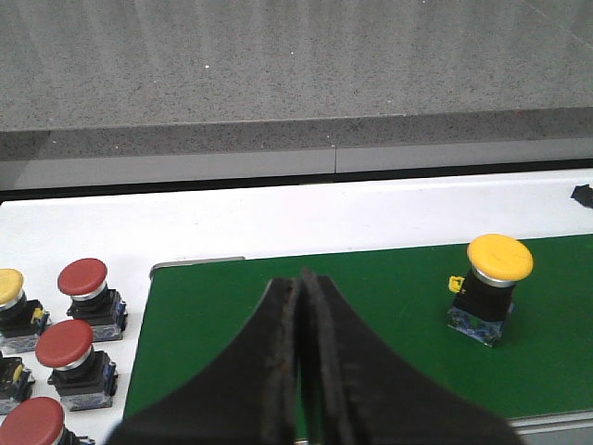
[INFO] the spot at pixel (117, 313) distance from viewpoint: 0.40m
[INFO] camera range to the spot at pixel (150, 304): 0.35m
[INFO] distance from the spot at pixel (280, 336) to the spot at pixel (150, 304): 0.29m
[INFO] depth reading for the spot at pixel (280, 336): 0.09m
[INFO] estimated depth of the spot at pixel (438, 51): 0.65m
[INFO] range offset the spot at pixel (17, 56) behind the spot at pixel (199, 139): 0.14m
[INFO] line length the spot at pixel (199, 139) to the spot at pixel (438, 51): 0.36m
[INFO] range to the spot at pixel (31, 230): 0.52m
